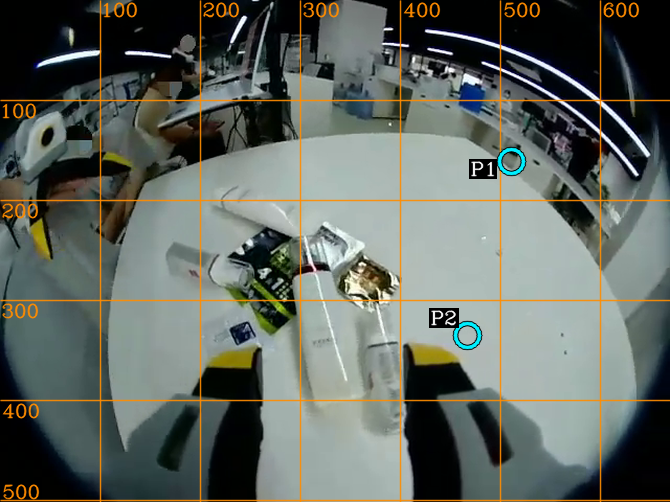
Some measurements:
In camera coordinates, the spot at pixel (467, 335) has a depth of twenty centimetres.
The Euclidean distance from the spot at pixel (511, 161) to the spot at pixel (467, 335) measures four hundred thirty-five centimetres.
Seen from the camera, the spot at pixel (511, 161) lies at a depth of two hundred seventy-seven centimetres.
